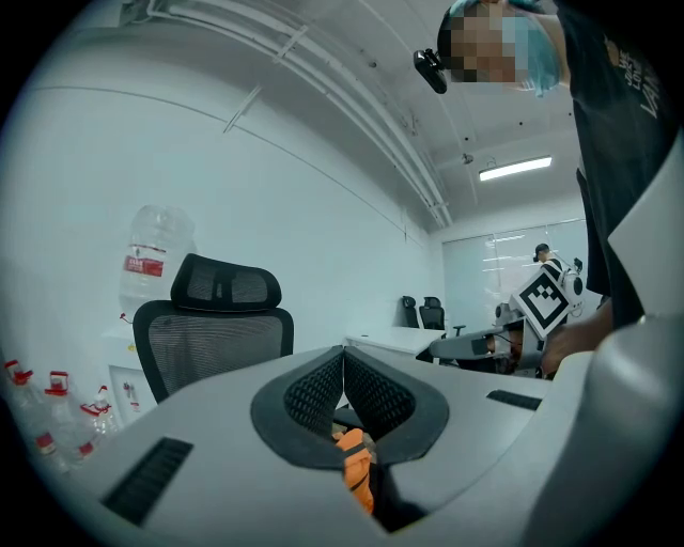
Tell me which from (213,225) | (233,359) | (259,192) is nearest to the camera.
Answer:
(233,359)

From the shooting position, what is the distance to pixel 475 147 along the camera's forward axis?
206.6cm

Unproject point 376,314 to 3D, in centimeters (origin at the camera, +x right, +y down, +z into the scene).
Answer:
(36.2, 49.6, 172.1)

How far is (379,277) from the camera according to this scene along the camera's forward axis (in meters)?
1.847

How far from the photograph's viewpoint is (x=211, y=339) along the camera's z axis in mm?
372

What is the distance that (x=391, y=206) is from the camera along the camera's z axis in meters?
2.309

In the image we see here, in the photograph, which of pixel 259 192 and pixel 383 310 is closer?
pixel 259 192

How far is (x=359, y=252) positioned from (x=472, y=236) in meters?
2.896

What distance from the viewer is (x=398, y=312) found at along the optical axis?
2053 mm

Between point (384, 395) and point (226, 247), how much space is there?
1.019 metres

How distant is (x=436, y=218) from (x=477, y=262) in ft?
4.079

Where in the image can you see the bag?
[355, 462]

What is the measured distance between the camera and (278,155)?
42.22 inches

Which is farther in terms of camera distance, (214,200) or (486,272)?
(486,272)

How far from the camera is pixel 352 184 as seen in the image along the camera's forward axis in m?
1.697

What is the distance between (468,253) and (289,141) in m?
3.639

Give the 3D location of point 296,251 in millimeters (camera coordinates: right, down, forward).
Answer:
(-338, -129, 1128)

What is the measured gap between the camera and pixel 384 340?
49.09 inches
